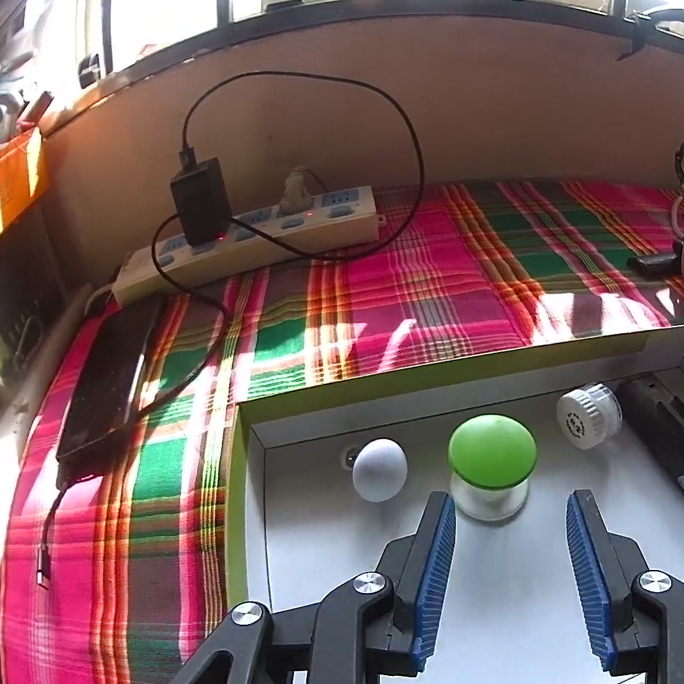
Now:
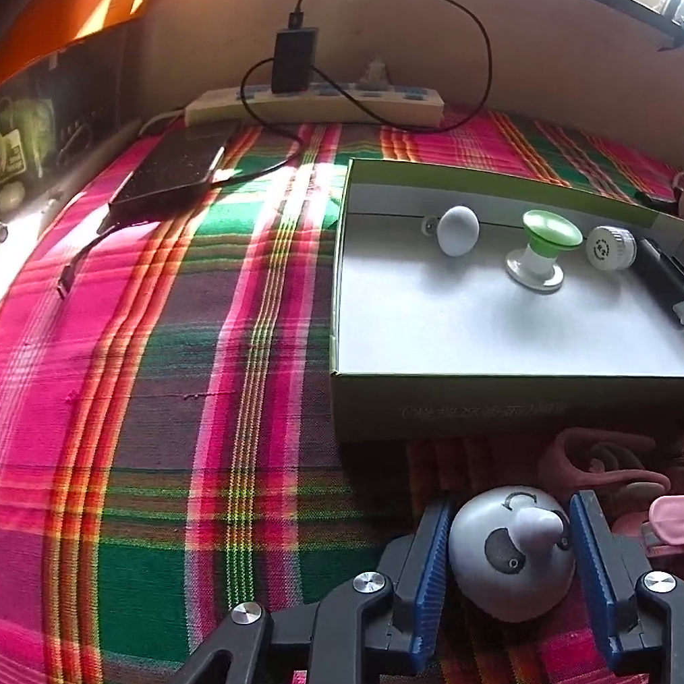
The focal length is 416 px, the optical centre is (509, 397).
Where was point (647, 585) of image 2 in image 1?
on the gripper
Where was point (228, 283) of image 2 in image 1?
[172, 572]
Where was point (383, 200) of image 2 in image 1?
[298, 429]
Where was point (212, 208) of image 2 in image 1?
[142, 454]
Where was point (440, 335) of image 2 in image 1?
hidden
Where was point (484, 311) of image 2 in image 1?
hidden
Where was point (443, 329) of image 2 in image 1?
hidden
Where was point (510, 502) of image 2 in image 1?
out of view
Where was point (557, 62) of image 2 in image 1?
[504, 107]
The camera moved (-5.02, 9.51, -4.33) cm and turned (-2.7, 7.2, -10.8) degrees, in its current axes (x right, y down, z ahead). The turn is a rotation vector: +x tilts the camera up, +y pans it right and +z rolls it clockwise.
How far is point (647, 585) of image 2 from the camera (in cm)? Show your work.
In image 1: it moves with the camera, so can't triangulate
Depth by eye ≈ 7.5 cm
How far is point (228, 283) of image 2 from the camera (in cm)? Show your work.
In image 1: (172, 572)
Lens distortion: too large to triangulate
Depth by eye ≈ 15.6 cm
